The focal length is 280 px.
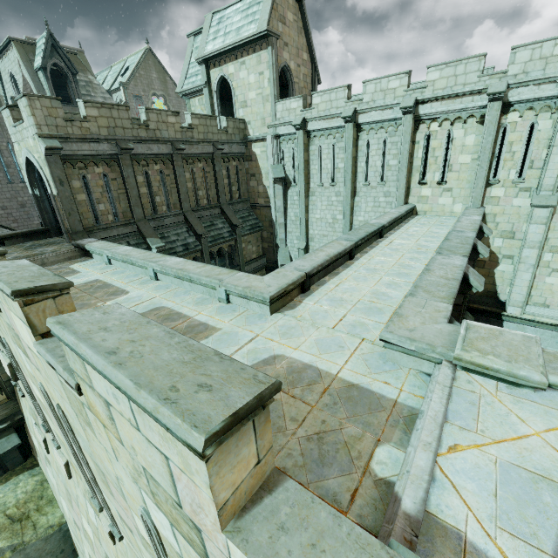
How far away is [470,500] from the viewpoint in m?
2.46

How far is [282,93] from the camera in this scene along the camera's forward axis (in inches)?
947

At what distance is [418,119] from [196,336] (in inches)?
624

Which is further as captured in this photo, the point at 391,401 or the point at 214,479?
the point at 391,401

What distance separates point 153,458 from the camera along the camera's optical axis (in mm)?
2205

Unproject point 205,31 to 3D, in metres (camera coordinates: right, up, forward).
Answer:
(-5.39, 18.08, 20.41)

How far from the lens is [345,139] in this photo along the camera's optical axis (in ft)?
54.6

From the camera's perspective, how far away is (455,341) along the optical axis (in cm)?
420

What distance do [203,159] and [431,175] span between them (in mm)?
14073

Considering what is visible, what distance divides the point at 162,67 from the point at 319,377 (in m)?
60.8

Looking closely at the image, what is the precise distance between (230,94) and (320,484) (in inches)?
1238

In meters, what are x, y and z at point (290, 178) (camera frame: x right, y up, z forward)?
(0.86, 7.36, 20.39)

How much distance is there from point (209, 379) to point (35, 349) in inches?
156

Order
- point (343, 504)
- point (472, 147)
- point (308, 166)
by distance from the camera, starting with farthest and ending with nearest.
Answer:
point (308, 166)
point (472, 147)
point (343, 504)

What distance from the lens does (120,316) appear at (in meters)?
2.87

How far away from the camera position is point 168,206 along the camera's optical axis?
57.4 ft

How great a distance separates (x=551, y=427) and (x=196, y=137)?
20.0 metres

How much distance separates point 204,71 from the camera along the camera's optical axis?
828 inches

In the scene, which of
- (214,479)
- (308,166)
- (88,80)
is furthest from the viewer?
(88,80)

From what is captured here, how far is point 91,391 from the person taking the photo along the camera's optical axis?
9.03ft

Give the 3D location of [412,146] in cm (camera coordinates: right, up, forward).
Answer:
(733, 723, 1528)

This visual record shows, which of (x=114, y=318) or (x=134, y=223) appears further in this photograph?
(x=134, y=223)

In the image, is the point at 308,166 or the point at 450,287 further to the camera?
the point at 308,166
